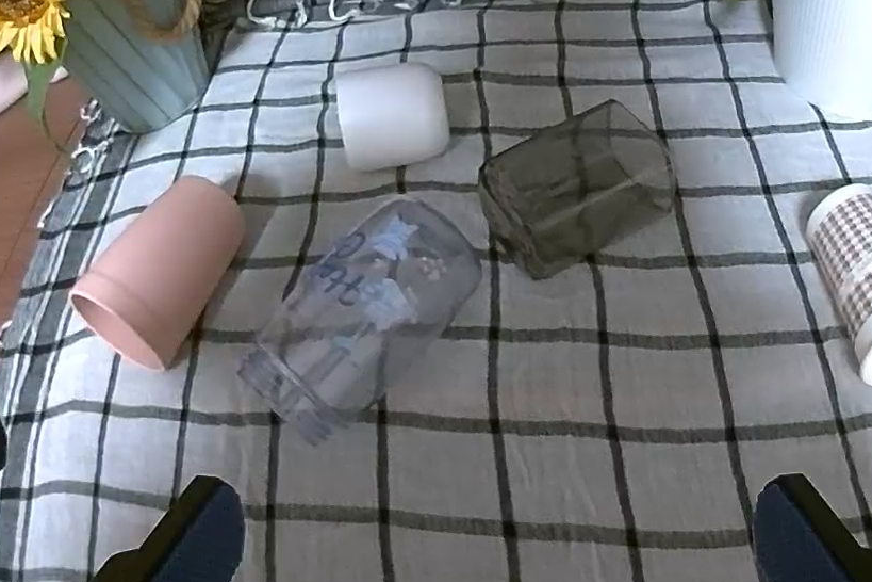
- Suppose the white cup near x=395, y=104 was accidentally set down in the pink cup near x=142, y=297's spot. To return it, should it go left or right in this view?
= right
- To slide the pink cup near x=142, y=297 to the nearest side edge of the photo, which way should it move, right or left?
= left
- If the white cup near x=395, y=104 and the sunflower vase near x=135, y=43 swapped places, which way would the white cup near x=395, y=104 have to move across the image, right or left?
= left
